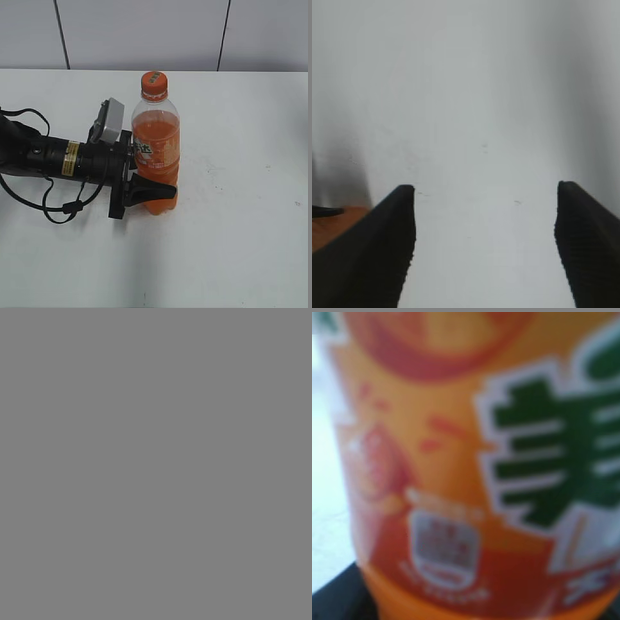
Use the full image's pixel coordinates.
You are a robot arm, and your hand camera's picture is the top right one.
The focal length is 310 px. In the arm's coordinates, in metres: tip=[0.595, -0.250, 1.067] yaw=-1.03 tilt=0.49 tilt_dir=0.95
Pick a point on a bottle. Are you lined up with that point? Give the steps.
Bottle: pixel (315, 234)
Going straight down, the gripper lands at: (528, 166)
Offset right in the image ≈ -0.222 m
Offset up in the image ≈ -0.069 m
Image right, in the arm's axes = (cos(yaw), sin(yaw)) = (cos(-1.03), sin(-1.03)) = (0.515, -0.857)
Image up, in the arm's axes = (-sin(yaw), cos(yaw)) = (0.857, 0.515)
Move = offset right × image right + offset up × image up = -0.222 × (0.515, -0.857) + (-0.069) × (0.857, 0.515) = (-0.173, 0.155) m
Goal = tip + move = (0.595, -0.250) + (-0.173, 0.155) = (0.422, -0.095) m
Length of the move = √((-0.173)² + 0.155²) = 0.232 m
Lined up (within 0.02 m)? 0.232 ≥ 0.02, so no
